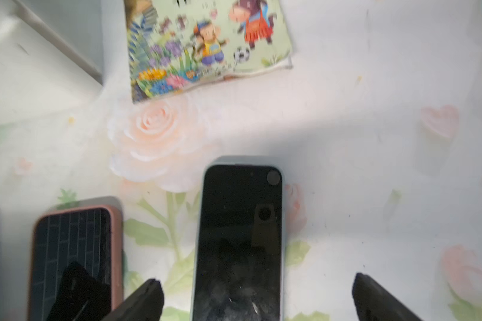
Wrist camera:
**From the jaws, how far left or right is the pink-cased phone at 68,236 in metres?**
From here, 0.162 m to the left.

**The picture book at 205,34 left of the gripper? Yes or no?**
Yes.

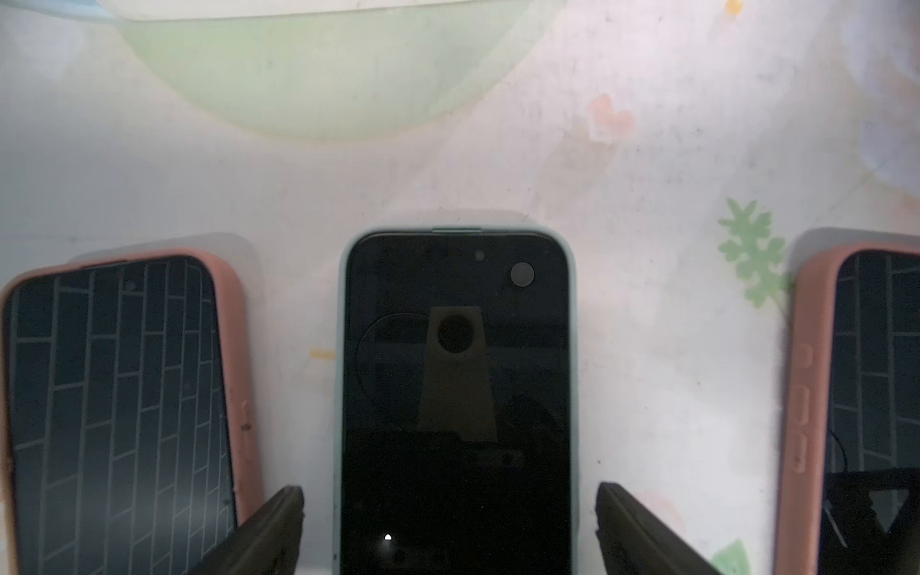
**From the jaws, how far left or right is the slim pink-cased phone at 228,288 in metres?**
From here, 0.070 m to the left.

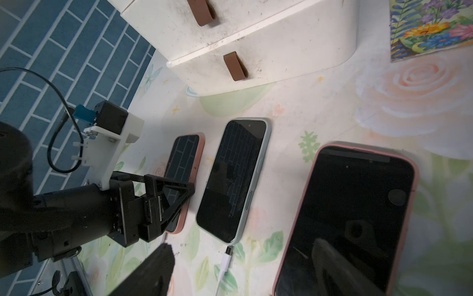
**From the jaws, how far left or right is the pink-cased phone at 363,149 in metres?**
From here, 0.112 m to the right.

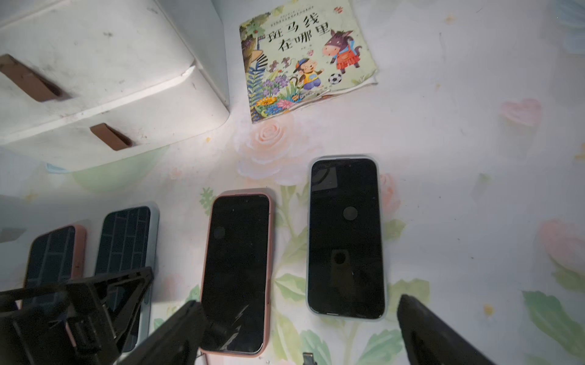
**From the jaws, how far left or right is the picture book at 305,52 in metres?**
From here, 0.012 m to the right.

